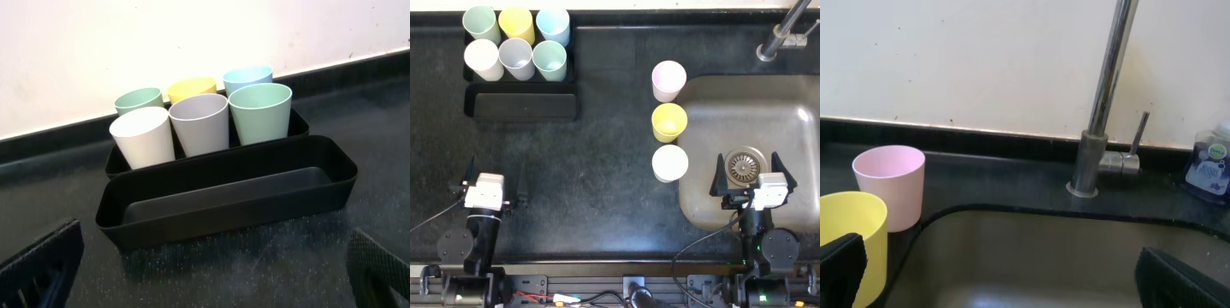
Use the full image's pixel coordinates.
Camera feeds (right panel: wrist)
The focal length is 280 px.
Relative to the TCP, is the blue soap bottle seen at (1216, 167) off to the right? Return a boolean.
True
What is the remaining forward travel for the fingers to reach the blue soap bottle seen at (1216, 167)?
Approx. 26.6 centimeters.
